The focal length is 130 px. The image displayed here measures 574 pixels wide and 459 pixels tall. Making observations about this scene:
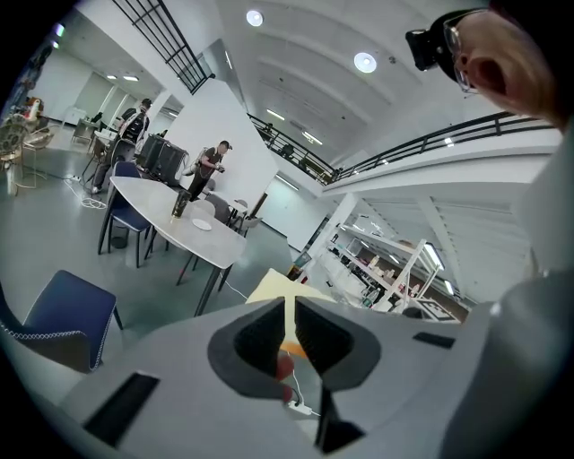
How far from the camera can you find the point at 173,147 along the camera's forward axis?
2438 millimetres

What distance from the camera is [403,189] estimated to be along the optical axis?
1.531 metres

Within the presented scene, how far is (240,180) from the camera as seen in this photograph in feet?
11.136

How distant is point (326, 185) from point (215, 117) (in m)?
4.237

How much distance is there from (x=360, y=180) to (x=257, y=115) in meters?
6.349

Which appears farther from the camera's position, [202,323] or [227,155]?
[227,155]

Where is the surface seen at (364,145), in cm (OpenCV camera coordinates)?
(282.5, -310.4, 411.7)

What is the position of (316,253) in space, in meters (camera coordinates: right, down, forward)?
(0.622, 0.523, 2.914)

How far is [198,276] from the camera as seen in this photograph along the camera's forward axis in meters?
1.290

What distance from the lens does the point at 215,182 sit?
10.848 ft

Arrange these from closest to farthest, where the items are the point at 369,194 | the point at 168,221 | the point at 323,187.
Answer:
the point at 168,221, the point at 369,194, the point at 323,187

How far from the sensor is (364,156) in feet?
14.534

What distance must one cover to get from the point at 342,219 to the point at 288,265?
175.4cm

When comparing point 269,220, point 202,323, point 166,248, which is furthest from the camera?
point 269,220

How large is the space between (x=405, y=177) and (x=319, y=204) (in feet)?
14.283

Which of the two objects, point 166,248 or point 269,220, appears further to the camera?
point 269,220

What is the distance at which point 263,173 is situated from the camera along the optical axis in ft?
11.352

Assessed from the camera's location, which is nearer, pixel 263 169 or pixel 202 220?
pixel 202 220

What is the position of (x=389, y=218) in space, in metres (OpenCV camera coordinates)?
(2.777, -0.310, 3.174)

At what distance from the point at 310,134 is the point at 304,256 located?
622.1 cm

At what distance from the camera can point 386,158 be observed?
2530 mm

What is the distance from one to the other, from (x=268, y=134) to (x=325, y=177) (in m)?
2.813

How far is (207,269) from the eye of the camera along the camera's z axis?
1492mm
